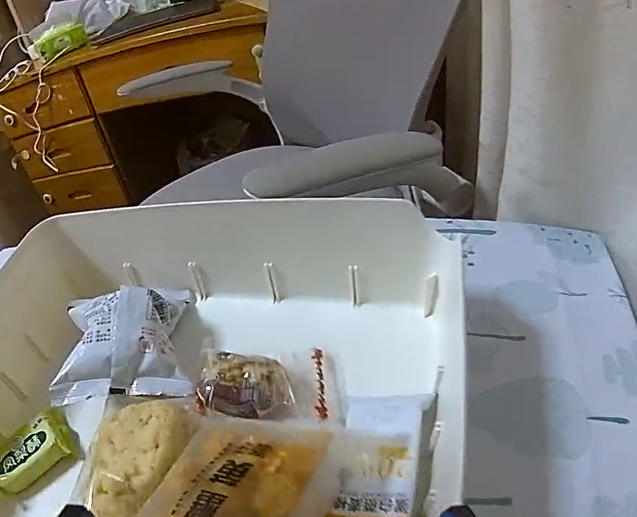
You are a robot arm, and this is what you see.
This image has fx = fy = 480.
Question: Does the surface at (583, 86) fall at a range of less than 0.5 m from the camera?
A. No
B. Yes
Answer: B

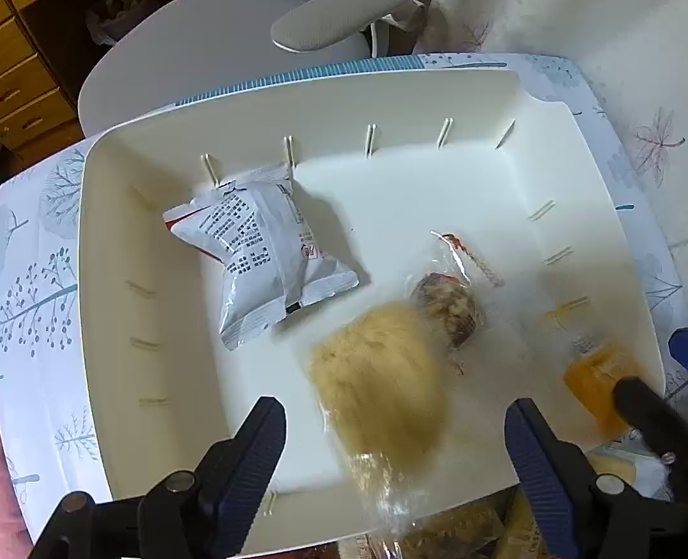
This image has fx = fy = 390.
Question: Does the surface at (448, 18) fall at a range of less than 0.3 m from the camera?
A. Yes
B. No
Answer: B

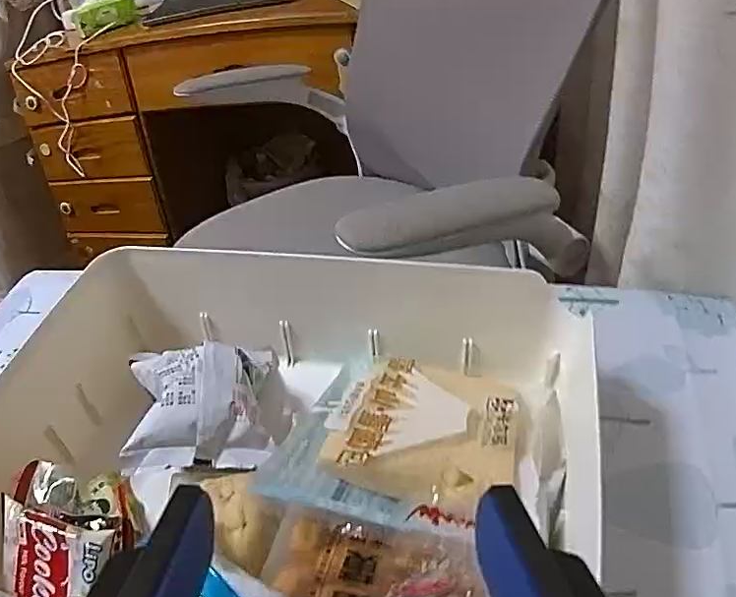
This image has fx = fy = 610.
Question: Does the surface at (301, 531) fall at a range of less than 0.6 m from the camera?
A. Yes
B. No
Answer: A

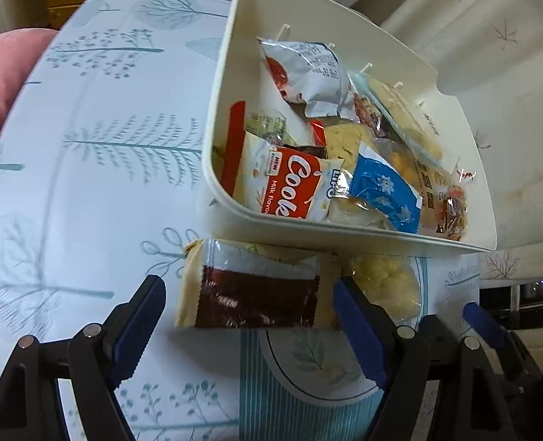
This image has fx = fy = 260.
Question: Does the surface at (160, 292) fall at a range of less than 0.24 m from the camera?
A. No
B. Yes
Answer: B

